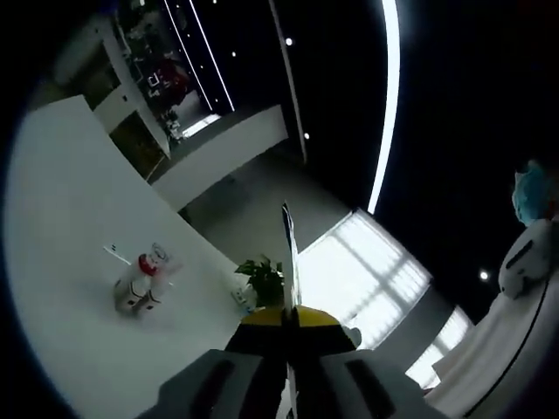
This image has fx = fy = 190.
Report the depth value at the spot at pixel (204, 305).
60.5cm

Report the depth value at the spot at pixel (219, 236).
291.5cm

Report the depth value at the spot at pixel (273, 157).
373.7cm

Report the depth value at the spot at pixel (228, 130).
230.6cm

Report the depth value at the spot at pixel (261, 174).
351.1cm

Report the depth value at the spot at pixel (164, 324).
32.8cm

